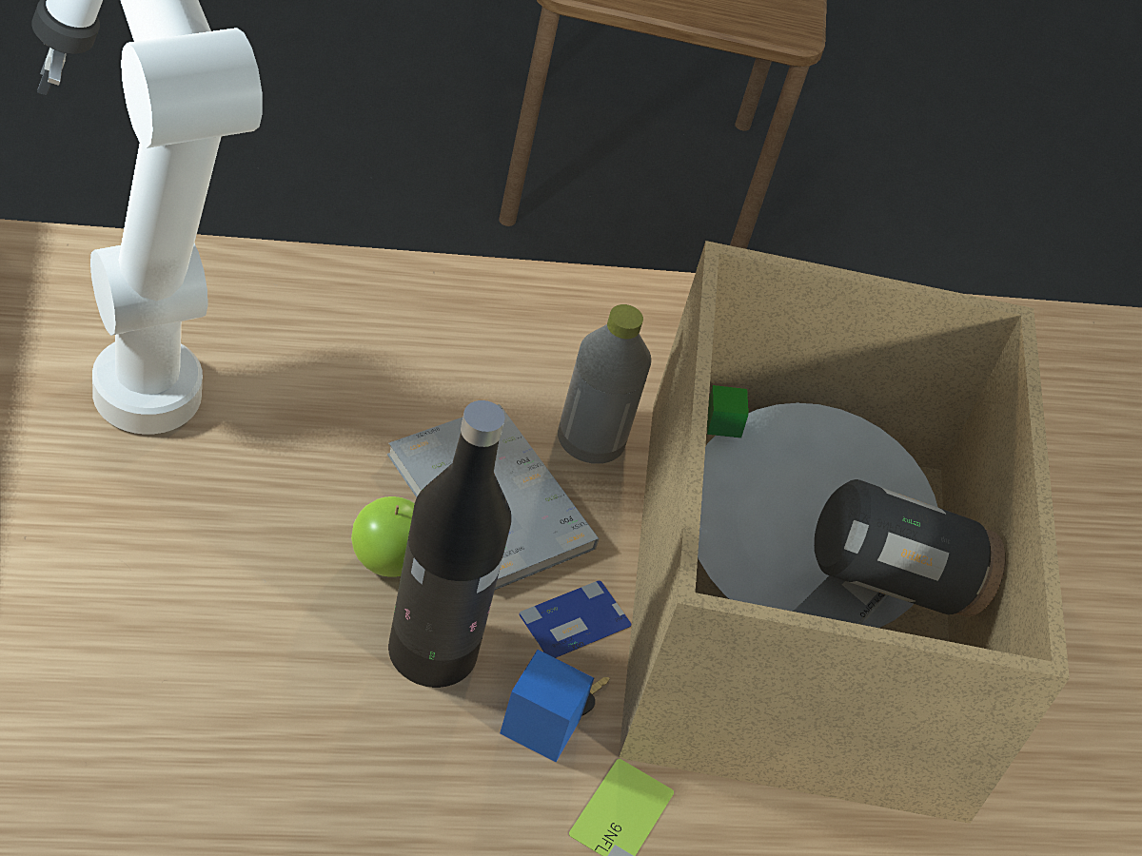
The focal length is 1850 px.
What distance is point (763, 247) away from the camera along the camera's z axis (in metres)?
3.13

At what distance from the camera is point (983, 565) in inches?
60.21

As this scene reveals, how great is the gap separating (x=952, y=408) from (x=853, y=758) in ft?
1.31

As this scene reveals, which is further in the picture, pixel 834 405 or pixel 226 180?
pixel 226 180

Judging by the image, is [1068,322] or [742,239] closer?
[1068,322]

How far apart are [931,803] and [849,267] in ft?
5.63

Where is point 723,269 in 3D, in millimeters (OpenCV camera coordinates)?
(135, -140, 1639)

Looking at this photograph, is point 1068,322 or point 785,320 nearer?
point 785,320

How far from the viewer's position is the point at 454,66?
10.832 feet

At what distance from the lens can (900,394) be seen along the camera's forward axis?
1731 millimetres

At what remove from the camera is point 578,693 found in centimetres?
148.3

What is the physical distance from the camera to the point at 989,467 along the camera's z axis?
5.406ft

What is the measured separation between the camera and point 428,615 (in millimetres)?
1467

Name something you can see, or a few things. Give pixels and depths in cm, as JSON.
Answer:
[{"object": "card", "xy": [621, 811], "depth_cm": 149.3}, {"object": "bottle", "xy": [452, 559], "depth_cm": 140.9}]

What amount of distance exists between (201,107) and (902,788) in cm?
77.5

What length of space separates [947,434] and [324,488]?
0.59m

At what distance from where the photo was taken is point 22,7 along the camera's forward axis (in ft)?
10.48

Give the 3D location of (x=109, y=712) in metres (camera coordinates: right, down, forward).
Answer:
(-0.366, 0.226, 1.470)
